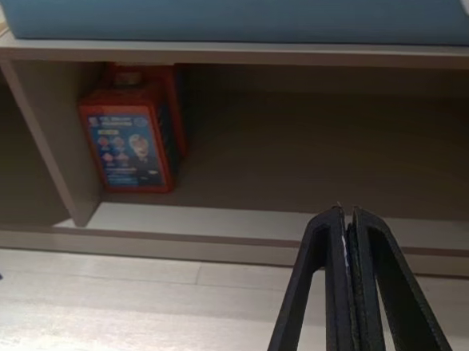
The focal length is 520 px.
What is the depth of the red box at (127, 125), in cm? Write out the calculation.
Actual span ≈ 19.3 cm
Edge pixels: (120, 89), (142, 191)
Apparent span = sqrt((142 - 120)^2 + (191 - 89)^2) = 104 px
Distance = focal length * actual span / apparent span = 520 * 19.3 / 104 = 96.5 cm
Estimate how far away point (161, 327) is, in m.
0.887
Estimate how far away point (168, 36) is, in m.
0.693
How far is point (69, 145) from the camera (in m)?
0.888
